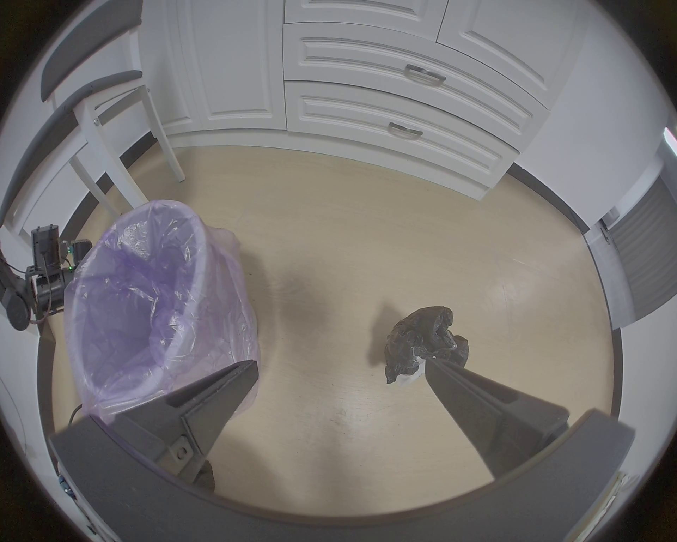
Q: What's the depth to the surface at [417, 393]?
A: It's about 30.7 cm away.
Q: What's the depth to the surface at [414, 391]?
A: It's about 30.9 cm away.
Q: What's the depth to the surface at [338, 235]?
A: It's about 45.7 cm away.
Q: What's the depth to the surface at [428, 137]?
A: It's about 46.7 cm away.
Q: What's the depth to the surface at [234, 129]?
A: It's about 56.0 cm away.
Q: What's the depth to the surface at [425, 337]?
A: It's about 23.0 cm away.
